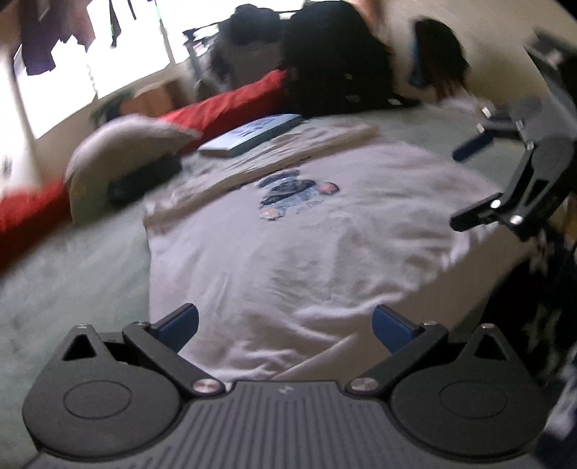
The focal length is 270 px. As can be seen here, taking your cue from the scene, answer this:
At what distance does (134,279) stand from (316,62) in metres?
0.781

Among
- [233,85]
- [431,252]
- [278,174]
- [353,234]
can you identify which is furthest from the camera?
[233,85]

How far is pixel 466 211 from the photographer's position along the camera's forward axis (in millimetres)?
176

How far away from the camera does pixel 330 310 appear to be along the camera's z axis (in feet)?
0.617

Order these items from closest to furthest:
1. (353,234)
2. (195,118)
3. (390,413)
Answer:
(390,413) < (353,234) < (195,118)

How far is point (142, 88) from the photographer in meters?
1.912

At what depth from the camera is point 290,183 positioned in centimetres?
37.1

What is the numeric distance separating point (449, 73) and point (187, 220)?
57.68 inches

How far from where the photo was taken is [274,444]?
0.042 metres

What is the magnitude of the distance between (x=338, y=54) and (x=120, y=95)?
5.279 feet

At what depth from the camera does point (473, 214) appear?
0.170 meters

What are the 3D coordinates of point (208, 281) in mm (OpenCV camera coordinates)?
(-72, 35, 240)

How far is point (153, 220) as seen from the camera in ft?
1.210

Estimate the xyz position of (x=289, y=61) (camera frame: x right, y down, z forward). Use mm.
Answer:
(13, -586, 725)

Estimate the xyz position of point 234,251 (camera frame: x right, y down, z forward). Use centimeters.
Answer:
(-5.1, 0.8, 26.9)

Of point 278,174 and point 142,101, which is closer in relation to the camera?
point 278,174

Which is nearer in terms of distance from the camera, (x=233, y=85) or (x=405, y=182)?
(x=405, y=182)

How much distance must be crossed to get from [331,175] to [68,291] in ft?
1.408

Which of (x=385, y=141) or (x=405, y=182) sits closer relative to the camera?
(x=405, y=182)

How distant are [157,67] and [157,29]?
16.64 inches

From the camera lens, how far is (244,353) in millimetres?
171

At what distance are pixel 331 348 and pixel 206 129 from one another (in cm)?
84.8

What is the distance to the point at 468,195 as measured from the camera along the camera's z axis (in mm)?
260
